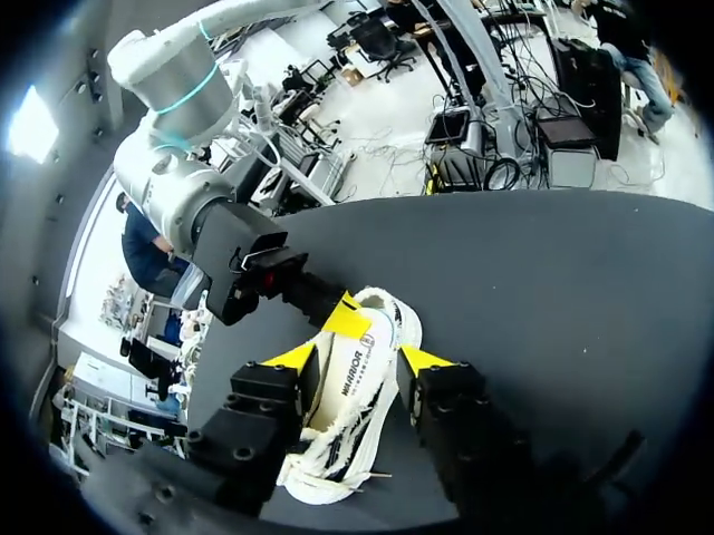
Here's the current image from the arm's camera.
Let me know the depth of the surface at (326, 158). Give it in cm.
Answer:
171.5
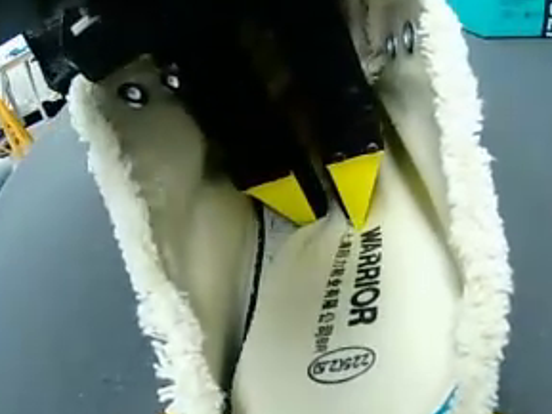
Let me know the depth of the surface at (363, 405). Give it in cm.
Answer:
7.4
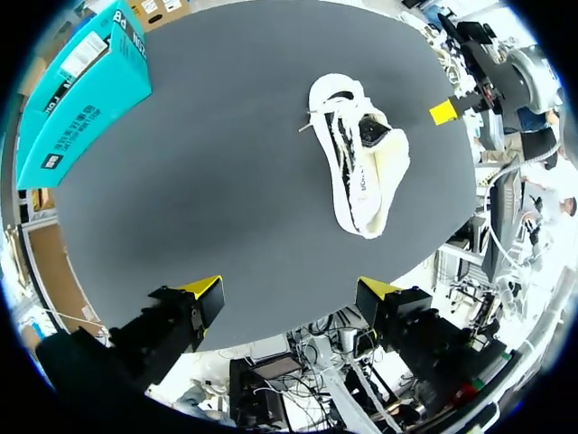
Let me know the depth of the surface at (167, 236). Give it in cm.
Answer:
25.3
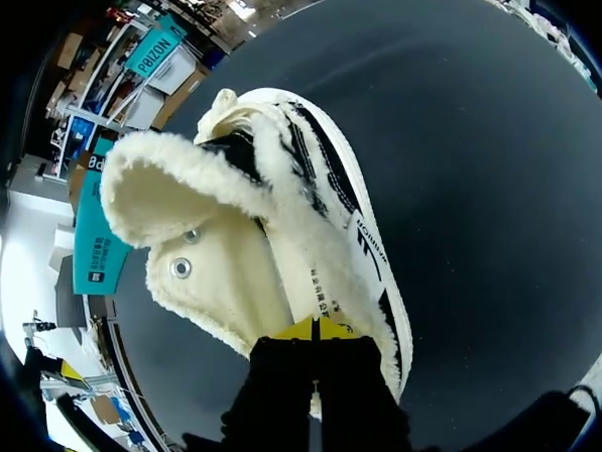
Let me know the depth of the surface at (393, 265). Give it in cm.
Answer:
12.9
